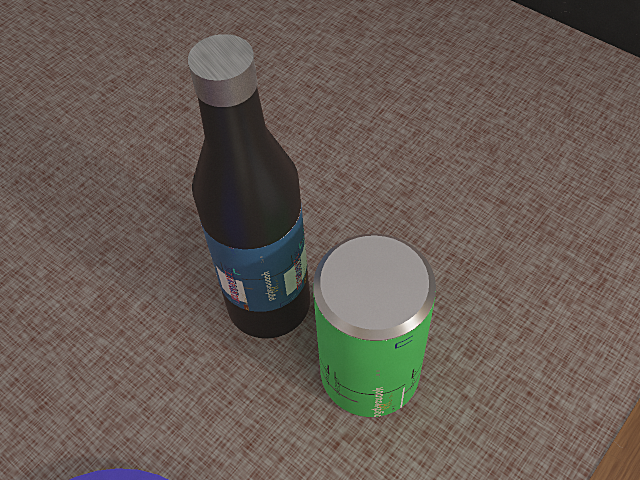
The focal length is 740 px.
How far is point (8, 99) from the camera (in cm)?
64.9
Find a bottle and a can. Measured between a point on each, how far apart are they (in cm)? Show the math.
Bottle: pixel (247, 195), depth ≈ 38.6 cm
Can: pixel (372, 322), depth ≈ 38.1 cm
Offset across the image ≈ 9.2 cm
Depth offset = 38.6 - 38.1 = 0.5 cm
Total distance = √(offset across the image² + depth offset²) = √(9.2² + 0.5²) = 9.2 cm
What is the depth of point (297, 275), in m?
0.467
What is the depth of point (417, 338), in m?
0.399
